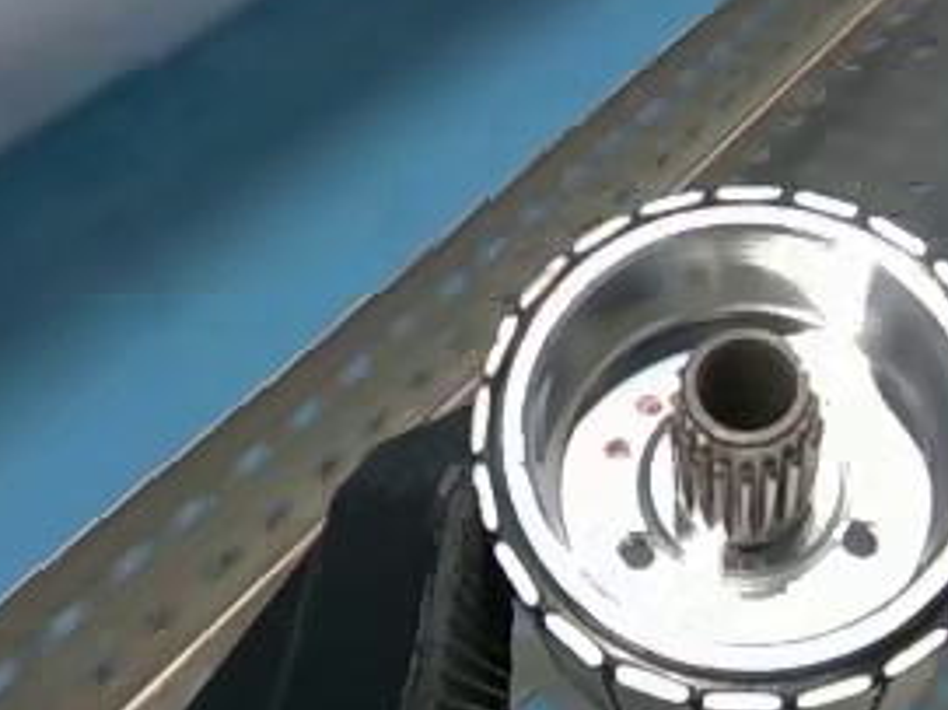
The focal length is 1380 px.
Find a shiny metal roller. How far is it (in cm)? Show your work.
Location: (750, 508)
Opposite edges: (611, 222), (902, 700)
Apparent span = sqrt((902 - 611)^2 + (700 - 222)^2) = 560 px
Actual span: about 3.6 cm
Depth = focal length * actual span / apparent span = 1380 * 3.6 / 560 = 8.9 cm
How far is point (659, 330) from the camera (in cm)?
9.6
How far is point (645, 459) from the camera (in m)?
0.092
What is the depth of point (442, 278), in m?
0.340
